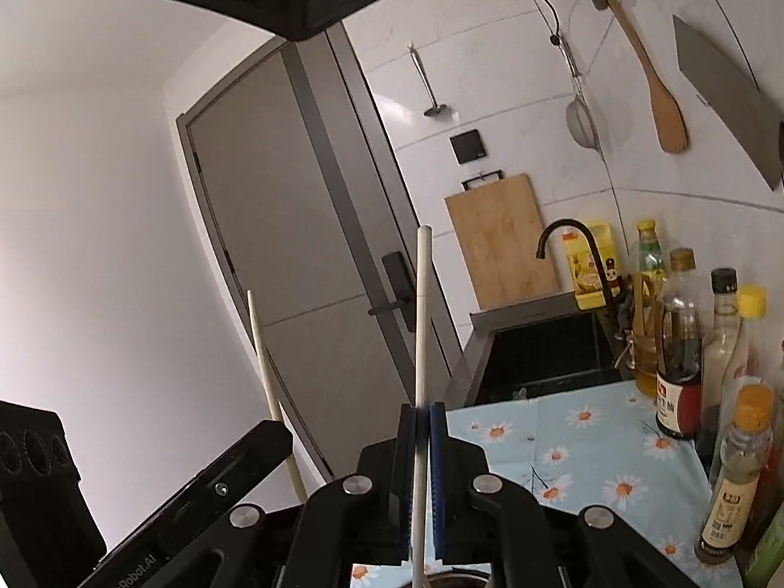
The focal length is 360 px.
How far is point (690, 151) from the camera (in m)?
0.324
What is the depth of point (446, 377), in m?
1.295
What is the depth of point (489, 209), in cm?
99.6
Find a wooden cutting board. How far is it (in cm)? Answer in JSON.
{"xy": [496, 219], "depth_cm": 100.1}
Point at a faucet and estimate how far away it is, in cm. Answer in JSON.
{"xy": [561, 222], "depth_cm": 79.9}
